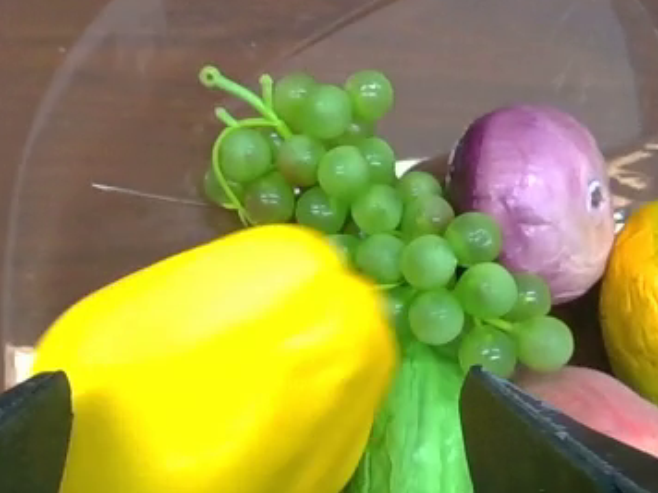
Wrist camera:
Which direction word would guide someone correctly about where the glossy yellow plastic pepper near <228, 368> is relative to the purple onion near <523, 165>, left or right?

left

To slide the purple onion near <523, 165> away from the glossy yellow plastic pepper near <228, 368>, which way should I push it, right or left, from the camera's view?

right

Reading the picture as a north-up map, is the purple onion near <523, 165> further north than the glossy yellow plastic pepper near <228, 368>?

yes

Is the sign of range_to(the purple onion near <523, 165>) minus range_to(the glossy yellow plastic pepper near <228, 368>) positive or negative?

positive

